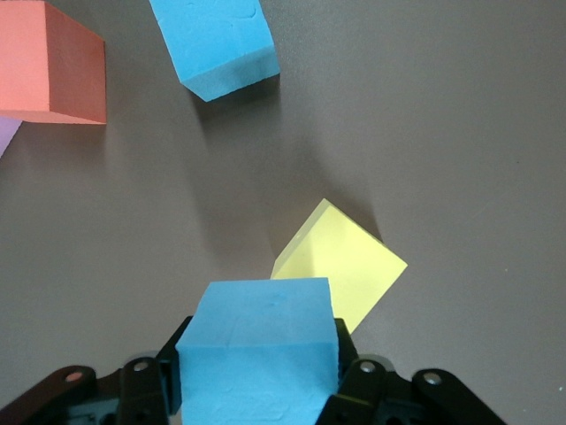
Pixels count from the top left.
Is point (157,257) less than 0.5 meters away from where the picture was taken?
Yes
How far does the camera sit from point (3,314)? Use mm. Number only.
286
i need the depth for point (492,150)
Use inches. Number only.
10.0
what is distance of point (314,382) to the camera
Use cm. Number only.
12.1
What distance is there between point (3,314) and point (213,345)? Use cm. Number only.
27.1
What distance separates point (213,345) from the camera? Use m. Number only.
0.122
